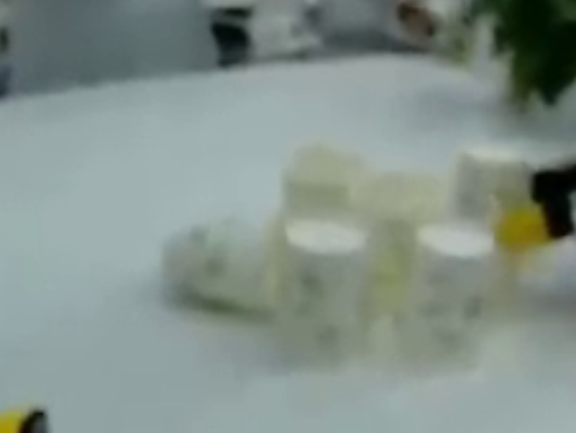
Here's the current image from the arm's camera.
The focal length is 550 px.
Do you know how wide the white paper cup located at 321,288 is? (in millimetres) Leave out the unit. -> 53
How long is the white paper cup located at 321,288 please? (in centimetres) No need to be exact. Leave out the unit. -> 9
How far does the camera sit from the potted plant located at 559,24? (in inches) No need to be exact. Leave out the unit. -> 29
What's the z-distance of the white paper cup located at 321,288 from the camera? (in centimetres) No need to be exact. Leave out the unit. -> 32
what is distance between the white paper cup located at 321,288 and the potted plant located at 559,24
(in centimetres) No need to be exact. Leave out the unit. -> 60
